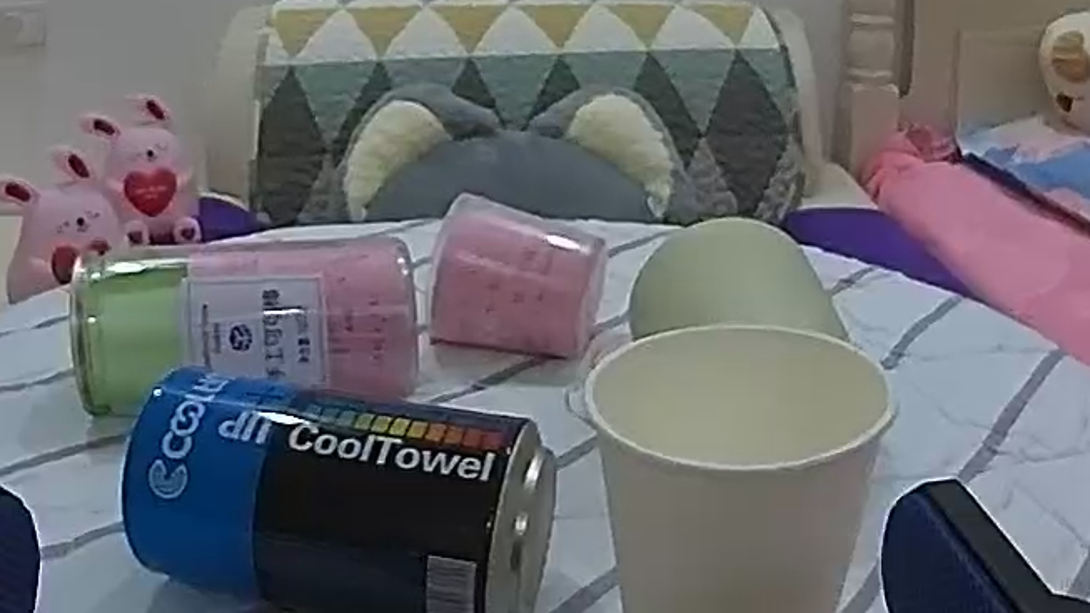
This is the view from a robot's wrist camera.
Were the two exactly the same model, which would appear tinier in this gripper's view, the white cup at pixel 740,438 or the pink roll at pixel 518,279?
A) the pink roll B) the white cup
A)
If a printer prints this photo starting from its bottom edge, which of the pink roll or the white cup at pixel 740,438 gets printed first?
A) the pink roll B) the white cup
B)
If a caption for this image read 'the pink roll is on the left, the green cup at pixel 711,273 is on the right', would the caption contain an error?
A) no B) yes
A)
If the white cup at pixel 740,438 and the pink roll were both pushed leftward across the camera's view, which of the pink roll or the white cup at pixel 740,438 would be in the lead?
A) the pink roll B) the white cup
A)
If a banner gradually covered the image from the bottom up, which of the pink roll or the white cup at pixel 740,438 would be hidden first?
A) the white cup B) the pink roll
A)
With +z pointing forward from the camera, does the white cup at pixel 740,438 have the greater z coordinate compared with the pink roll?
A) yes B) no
B)
